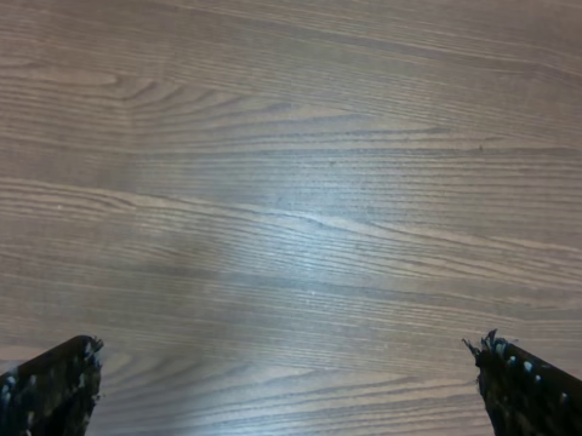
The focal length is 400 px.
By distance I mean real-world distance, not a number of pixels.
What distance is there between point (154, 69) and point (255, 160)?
0.15 m

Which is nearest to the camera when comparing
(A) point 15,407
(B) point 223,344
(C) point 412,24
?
(A) point 15,407

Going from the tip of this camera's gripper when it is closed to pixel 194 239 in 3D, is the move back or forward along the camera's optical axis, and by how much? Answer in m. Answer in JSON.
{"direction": "forward", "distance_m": 0.317}

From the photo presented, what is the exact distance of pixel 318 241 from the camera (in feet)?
1.41

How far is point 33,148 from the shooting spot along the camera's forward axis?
15.78 inches

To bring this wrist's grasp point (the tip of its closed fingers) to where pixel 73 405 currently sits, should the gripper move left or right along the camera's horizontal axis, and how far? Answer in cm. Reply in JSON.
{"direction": "left", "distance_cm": 4.8}

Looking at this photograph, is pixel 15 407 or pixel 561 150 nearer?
pixel 15 407

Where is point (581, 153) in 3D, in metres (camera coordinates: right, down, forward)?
(0.360, -0.080, 0.482)

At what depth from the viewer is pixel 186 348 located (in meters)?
0.40

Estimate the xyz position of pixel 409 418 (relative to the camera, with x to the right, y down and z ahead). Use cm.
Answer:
(12.8, 21.7, 42.2)

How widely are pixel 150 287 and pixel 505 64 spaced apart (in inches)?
19.27

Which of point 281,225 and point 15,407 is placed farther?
point 281,225

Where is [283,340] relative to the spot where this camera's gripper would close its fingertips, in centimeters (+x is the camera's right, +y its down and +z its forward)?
(-0.8, 9.5, 31.8)

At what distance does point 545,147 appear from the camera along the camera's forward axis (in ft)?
1.56

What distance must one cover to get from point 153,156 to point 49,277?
159mm

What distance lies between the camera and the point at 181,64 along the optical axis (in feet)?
1.41

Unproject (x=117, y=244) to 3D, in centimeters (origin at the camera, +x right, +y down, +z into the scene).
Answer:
(-17.8, 2.7, 40.2)

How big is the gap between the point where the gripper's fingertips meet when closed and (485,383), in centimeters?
4.9

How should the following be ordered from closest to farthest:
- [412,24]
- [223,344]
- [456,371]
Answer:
[223,344], [456,371], [412,24]

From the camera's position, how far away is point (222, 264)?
0.41m

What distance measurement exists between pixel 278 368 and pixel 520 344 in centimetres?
27.9

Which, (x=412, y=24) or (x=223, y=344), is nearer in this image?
(x=223, y=344)

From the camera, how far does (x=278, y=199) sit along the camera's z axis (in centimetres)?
42.8

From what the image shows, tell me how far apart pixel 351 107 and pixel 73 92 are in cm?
29.9

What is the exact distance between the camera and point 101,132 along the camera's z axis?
411 millimetres

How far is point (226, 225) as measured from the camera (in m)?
0.42

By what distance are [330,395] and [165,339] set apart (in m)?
0.18
